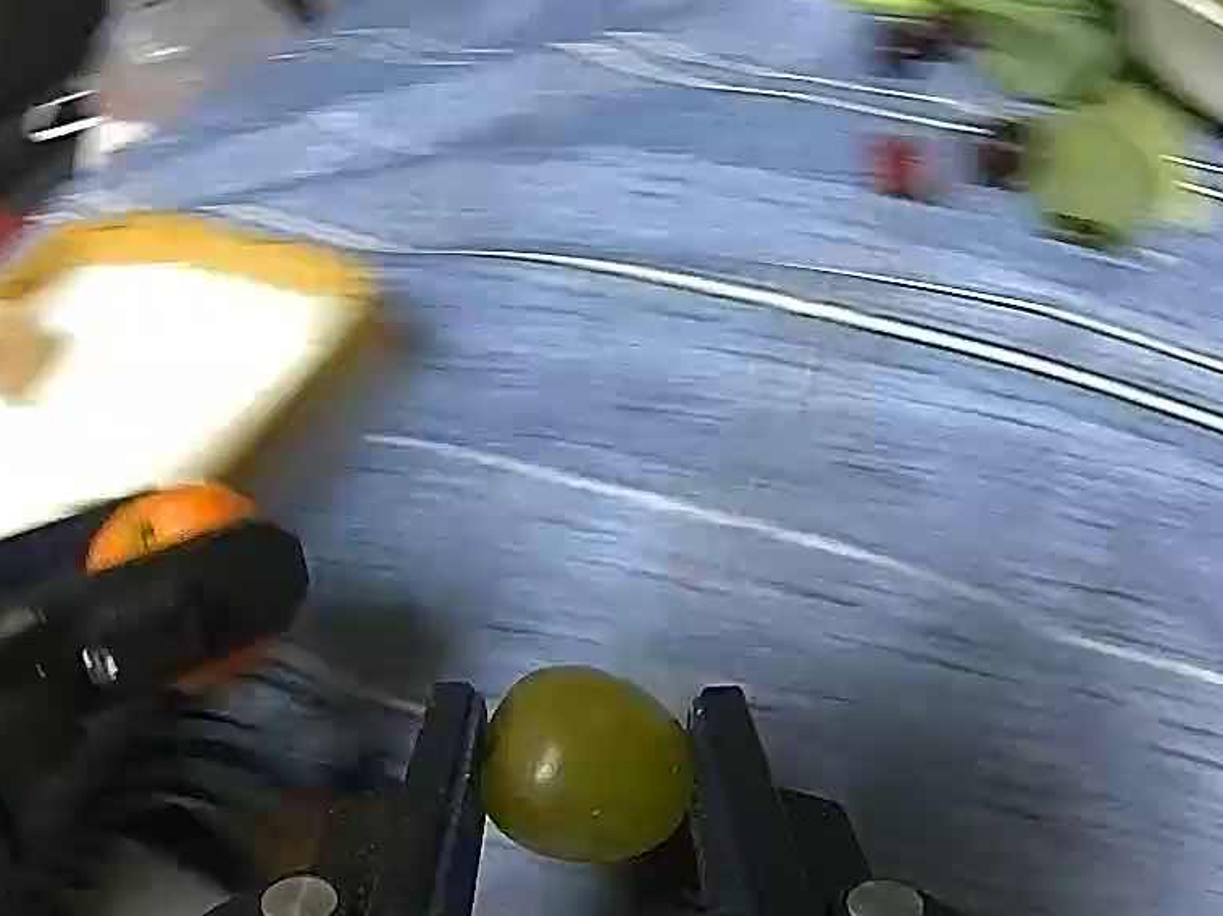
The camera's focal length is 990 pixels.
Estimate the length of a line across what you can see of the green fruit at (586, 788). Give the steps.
Actual size ≈ 2.3 cm
Endpoints: (576, 863), (604, 671)
Size in pixels = √((604 − 576)² + (863 − 671)²) = 194 px
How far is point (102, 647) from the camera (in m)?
0.126
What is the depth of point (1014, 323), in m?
0.250
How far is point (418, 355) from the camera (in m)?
0.301
